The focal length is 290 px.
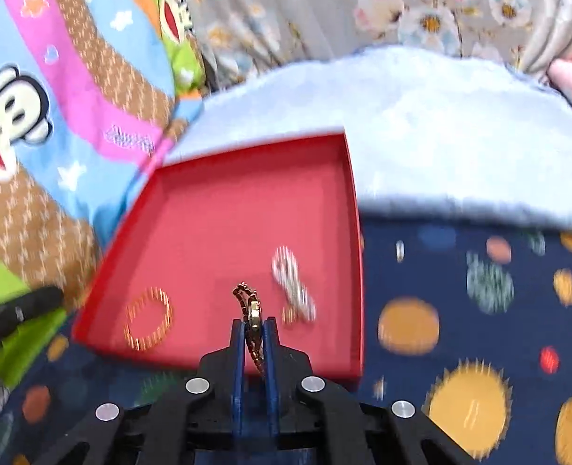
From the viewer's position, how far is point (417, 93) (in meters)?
0.562

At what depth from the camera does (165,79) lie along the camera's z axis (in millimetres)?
598

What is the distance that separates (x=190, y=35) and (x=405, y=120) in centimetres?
73.7

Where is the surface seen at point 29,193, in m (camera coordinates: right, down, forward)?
(-0.383, -0.072, 0.311)

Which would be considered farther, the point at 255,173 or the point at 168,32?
the point at 168,32

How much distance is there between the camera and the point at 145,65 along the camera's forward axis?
0.561m

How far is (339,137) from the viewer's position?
29.6 centimetres

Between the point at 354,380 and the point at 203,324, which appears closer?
the point at 354,380

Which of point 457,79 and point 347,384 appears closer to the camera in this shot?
point 347,384

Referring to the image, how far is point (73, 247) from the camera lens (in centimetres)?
32.9

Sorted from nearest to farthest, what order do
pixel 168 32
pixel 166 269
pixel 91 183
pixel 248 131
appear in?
pixel 166 269 → pixel 91 183 → pixel 248 131 → pixel 168 32

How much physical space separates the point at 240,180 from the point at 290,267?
0.156 meters

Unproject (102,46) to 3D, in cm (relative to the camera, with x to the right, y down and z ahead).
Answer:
(-41.7, -46.4, 49.0)

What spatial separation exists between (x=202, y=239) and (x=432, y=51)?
977mm

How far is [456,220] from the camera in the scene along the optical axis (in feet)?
0.911

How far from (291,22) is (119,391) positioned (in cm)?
108.8

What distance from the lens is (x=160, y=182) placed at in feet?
1.157

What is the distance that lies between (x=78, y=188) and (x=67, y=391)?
0.326 metres

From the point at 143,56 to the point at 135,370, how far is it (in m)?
0.693

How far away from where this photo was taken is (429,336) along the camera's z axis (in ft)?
0.627

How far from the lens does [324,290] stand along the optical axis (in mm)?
231

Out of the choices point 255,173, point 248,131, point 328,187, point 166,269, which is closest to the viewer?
point 166,269

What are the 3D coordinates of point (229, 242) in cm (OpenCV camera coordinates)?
(-5.7, 1.0, 29.1)
